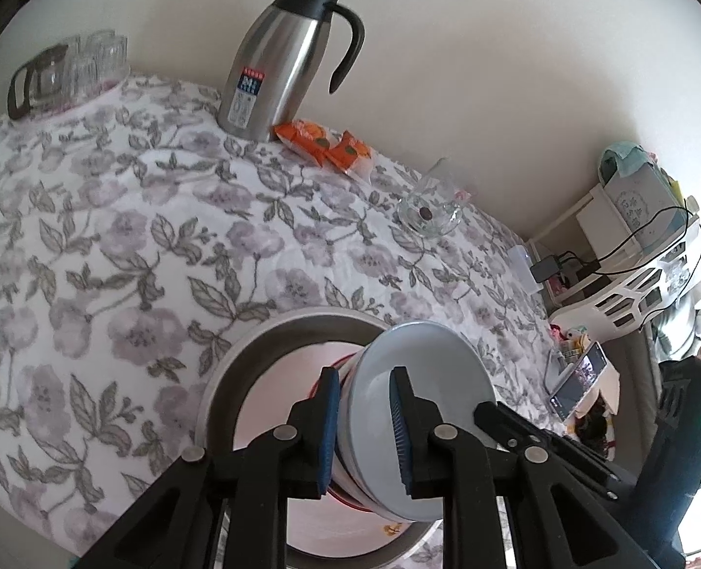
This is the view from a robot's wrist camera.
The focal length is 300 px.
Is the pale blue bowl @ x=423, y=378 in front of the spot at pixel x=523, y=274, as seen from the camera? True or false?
true
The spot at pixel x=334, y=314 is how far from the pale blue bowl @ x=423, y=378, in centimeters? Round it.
around 11 cm
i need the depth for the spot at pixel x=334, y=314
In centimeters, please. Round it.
around 26 cm
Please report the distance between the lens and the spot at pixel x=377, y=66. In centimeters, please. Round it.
around 44 cm
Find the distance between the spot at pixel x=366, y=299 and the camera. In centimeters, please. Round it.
around 36 cm
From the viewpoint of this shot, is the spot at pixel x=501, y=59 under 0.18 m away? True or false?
false
